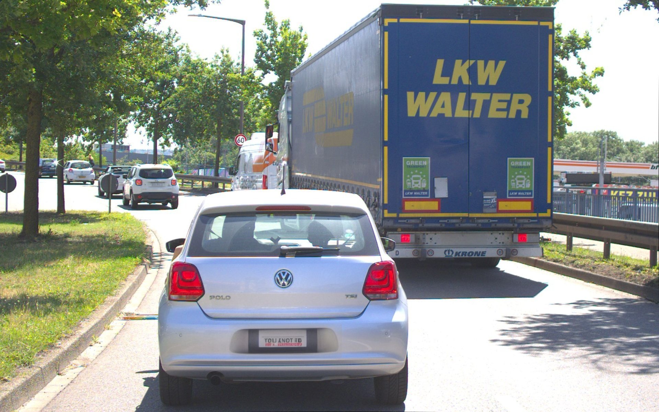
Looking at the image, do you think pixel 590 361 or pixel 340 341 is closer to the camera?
pixel 340 341

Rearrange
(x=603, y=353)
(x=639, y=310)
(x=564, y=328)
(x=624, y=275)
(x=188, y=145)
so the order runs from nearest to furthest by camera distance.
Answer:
(x=603, y=353) → (x=564, y=328) → (x=639, y=310) → (x=624, y=275) → (x=188, y=145)

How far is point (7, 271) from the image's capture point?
17.7 metres

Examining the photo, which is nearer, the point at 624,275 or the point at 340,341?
the point at 340,341

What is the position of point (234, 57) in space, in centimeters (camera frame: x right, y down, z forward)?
(-480, -737, 6050)

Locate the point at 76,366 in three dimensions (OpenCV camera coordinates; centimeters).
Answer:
(-205, 134, 957)

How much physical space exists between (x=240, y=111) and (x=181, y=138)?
677 inches

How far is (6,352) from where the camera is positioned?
29.5ft

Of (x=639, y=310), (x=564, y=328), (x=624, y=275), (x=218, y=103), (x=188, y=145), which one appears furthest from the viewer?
(x=188, y=145)

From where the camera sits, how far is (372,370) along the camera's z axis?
730cm

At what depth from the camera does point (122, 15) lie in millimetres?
14025

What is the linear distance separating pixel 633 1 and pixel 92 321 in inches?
355

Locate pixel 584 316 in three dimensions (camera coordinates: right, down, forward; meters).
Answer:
(2.88, 1.28, 13.15)

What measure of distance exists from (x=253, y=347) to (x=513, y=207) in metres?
10.3

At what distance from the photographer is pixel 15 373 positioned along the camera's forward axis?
27.0 ft

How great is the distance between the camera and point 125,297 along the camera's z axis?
45.3ft

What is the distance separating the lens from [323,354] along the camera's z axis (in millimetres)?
7216

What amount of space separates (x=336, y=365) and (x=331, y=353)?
8 centimetres

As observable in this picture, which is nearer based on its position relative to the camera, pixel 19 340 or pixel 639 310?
pixel 19 340

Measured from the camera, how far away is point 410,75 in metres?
16.8

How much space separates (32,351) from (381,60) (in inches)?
374

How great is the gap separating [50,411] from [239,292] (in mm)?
1646

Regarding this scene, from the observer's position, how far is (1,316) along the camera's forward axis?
38.7ft
